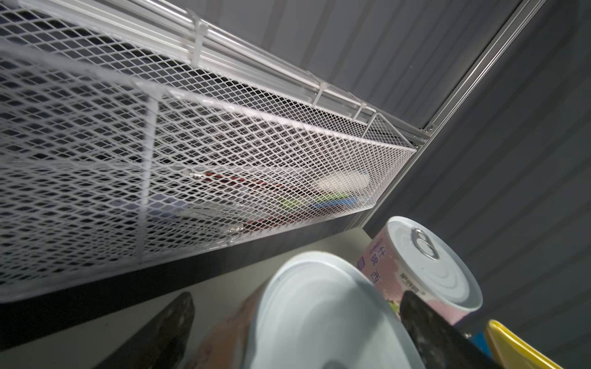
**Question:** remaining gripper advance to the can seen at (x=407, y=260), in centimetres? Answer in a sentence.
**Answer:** The forward offset of the can seen at (x=407, y=260) from the gripper's fingertips along the tool axis is 5 centimetres.

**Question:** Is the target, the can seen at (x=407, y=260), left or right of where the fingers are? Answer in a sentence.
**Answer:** For alignment with the can seen at (x=407, y=260), the direction of travel is right.

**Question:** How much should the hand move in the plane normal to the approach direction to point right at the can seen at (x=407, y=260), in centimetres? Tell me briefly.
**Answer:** It's 8 centimetres to the right and 2 centimetres down.

